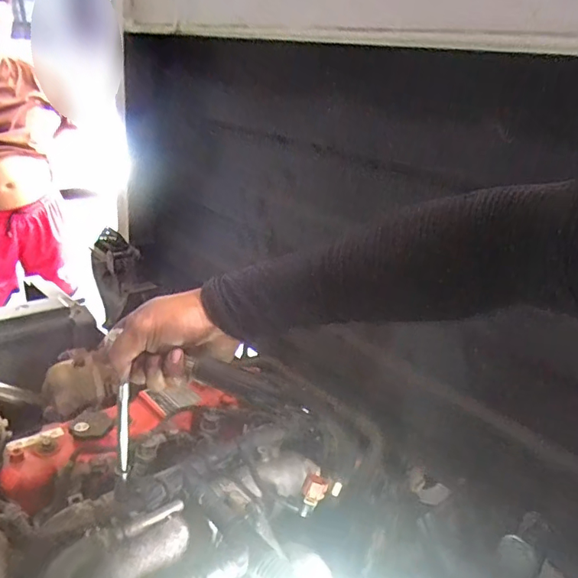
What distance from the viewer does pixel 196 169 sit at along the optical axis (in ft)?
4.28

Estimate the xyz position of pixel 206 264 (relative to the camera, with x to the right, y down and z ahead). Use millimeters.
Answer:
(-237, -72, 1405)

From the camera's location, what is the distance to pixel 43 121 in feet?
5.69

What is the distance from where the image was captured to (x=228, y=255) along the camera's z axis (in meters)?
1.35

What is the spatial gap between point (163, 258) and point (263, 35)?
2.540 feet

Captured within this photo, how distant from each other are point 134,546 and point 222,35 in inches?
35.75

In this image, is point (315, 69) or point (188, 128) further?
point (188, 128)

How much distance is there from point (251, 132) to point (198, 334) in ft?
2.64

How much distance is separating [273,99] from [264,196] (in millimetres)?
242

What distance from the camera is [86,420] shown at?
65.8 cm

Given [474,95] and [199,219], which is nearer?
[474,95]

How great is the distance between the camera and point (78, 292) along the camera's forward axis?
1.95 meters

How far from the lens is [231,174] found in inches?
49.34

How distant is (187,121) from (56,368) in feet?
2.28

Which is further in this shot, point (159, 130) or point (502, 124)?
point (159, 130)

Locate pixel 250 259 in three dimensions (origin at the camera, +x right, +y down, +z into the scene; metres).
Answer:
(-0.106, -0.081, 1.332)

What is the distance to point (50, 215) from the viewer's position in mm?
1813

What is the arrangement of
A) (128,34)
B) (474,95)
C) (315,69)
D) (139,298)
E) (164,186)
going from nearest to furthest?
(474,95), (315,69), (139,298), (128,34), (164,186)

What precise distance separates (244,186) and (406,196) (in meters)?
0.45

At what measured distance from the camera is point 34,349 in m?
0.99

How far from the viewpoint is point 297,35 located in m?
0.81

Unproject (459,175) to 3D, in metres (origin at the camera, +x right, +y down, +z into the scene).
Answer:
(0.292, -0.195, 0.836)

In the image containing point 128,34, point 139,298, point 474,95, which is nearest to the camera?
point 474,95
